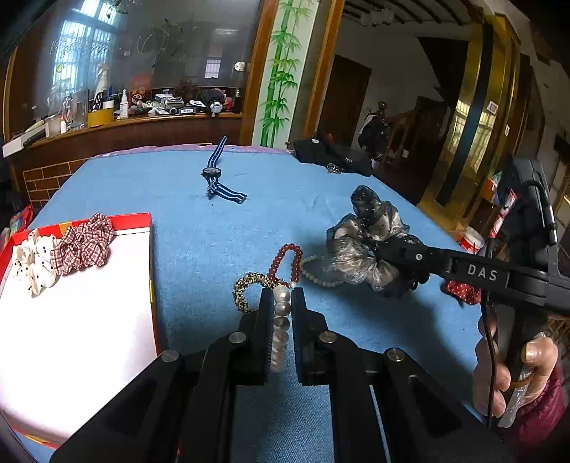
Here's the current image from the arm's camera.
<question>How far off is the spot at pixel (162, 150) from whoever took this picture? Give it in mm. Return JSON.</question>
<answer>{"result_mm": 505}</answer>
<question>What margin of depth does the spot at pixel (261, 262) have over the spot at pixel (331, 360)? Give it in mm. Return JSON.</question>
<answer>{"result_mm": 189}</answer>
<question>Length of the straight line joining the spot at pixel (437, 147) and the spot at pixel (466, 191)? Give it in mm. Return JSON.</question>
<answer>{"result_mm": 1404}</answer>
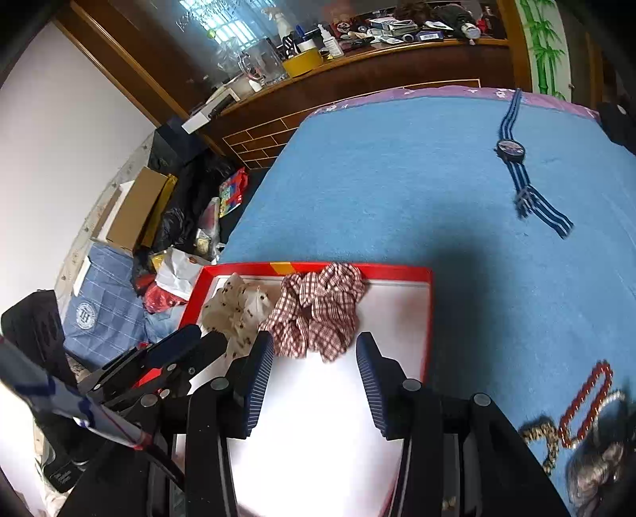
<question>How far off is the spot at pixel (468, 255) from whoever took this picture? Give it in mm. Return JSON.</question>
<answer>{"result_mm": 181}</answer>
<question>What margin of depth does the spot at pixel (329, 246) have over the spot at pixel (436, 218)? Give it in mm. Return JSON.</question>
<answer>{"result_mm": 46}</answer>
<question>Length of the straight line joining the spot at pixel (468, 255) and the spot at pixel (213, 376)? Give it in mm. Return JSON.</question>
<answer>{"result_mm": 278}</answer>
